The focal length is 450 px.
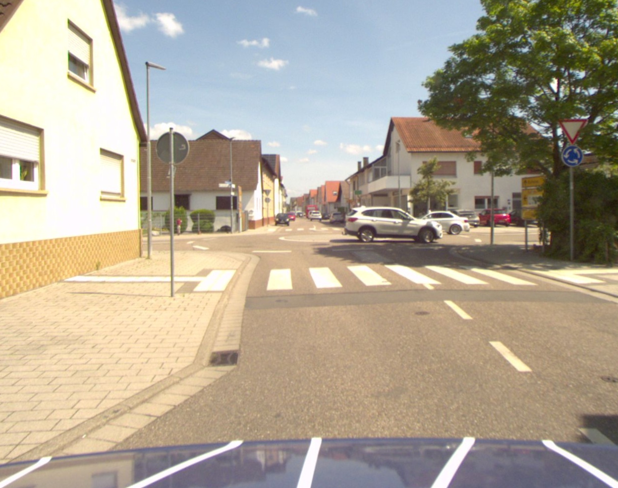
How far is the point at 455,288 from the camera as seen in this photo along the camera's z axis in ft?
30.8

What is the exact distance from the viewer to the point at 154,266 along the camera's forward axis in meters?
13.4

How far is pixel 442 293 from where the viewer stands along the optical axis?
8.82 metres

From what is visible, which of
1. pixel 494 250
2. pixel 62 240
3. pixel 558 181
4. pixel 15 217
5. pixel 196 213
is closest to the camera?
pixel 15 217

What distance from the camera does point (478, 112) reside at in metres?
12.9

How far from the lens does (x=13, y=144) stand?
8355 millimetres

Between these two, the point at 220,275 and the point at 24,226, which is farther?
the point at 220,275

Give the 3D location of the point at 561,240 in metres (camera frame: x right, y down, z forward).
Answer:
(7.67, -0.13, 13.57)

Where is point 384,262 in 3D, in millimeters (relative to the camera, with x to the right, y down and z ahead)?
(2230, 518, 13341)

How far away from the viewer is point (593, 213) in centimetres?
1327

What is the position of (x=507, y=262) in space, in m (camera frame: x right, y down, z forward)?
(6.09, 0.52, 13.76)

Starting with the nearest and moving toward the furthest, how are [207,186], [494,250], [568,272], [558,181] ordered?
1. [568,272]
2. [558,181]
3. [494,250]
4. [207,186]

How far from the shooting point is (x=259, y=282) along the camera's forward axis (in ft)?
34.9

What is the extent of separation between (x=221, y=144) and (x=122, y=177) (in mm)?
28838

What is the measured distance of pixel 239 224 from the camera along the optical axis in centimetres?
3250

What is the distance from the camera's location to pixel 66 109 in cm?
1000

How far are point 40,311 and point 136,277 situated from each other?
3616mm

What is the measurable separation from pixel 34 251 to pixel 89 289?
1.34m

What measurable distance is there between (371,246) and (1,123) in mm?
14081

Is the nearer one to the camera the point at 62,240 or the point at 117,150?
the point at 62,240

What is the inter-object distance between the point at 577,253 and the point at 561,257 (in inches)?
20.2

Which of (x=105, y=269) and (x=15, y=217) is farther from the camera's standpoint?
(x=105, y=269)

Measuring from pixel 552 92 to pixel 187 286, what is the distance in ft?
44.1
